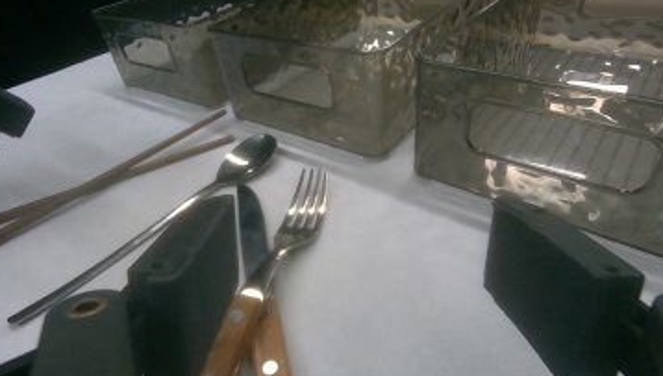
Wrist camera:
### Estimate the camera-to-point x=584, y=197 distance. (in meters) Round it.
about 0.20 meters

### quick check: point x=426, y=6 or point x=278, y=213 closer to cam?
point x=278, y=213

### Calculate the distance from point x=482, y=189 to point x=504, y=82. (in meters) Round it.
about 0.07 meters

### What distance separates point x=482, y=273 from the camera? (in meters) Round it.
about 0.20 meters

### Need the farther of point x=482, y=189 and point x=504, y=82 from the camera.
point x=482, y=189

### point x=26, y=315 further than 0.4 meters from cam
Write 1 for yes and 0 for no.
0

